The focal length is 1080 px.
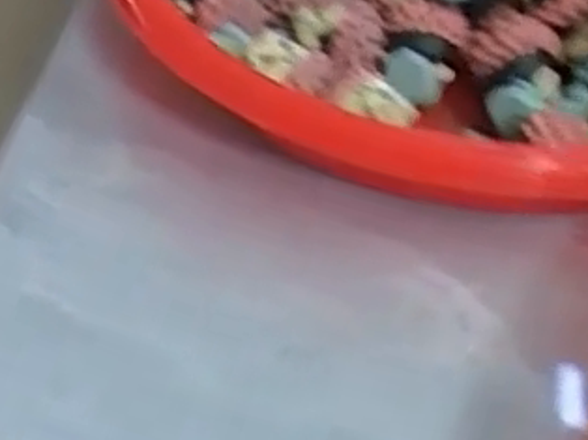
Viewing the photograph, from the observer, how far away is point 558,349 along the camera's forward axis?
0.20 m

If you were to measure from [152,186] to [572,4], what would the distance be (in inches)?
3.91

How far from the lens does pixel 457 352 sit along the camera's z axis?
19.9 cm

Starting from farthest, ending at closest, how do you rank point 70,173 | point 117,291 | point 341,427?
1. point 70,173
2. point 117,291
3. point 341,427

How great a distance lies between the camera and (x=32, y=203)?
9.06 inches

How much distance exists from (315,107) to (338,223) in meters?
0.03

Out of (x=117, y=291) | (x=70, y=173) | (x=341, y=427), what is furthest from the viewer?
(x=70, y=173)

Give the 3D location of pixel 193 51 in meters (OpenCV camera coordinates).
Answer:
(-0.020, -0.034, 0.220)

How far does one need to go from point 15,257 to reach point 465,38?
0.11 m

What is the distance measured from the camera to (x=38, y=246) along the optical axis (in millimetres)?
222

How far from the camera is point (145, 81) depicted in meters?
0.26

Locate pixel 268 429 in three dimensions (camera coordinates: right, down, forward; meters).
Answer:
(-0.004, 0.036, 0.189)

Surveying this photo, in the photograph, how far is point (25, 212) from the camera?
8.97 inches

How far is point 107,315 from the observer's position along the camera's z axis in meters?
0.21

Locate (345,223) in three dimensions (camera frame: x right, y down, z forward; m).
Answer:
(0.011, 0.001, 0.225)

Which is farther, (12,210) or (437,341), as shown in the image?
(12,210)

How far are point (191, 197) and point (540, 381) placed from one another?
8.3 cm

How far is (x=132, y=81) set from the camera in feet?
0.86

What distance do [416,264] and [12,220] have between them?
0.08 meters

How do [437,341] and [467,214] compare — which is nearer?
[437,341]

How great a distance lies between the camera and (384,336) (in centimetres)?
20.2

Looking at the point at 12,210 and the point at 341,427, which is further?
the point at 12,210
